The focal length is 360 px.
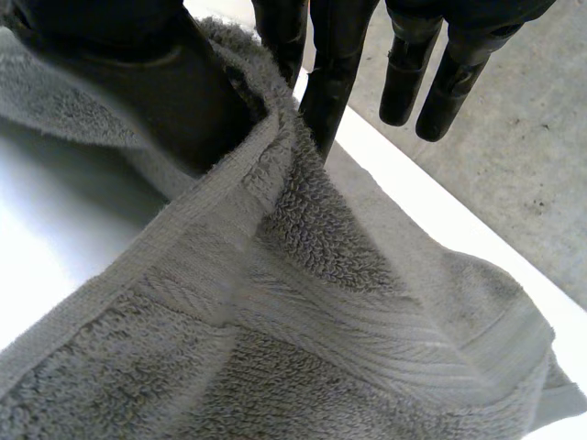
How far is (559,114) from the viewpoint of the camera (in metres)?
0.53

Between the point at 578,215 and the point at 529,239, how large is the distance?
7.1 cm

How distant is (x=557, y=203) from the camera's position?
1.755 ft

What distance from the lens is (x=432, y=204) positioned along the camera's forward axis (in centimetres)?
57.6

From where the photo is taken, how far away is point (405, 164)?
65.3cm

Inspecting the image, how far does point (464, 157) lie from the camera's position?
621 mm

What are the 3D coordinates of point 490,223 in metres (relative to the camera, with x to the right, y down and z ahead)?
(0.333, 0.010, 0.598)

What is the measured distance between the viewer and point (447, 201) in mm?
604

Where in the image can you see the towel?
(303, 348)

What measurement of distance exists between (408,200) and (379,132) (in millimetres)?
220

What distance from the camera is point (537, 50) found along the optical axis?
0.54 metres

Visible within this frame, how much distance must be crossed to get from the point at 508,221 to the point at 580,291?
0.447 ft

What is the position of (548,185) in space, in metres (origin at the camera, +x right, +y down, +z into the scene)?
(0.390, -0.048, 0.542)

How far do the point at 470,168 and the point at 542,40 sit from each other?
20.9 centimetres

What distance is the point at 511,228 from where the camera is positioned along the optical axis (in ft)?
1.90
